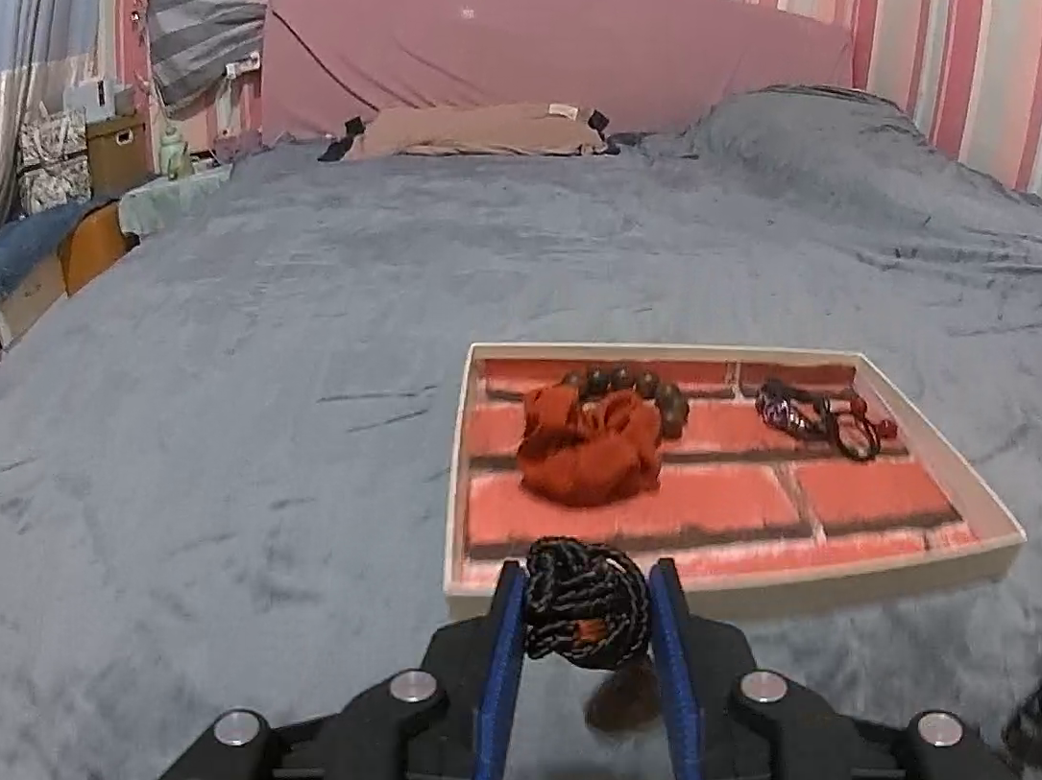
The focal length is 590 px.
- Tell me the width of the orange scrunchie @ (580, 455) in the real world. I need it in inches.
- around 3.1 inches
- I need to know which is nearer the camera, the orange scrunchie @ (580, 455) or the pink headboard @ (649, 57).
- the orange scrunchie
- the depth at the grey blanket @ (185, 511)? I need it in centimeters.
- around 30.0 centimeters
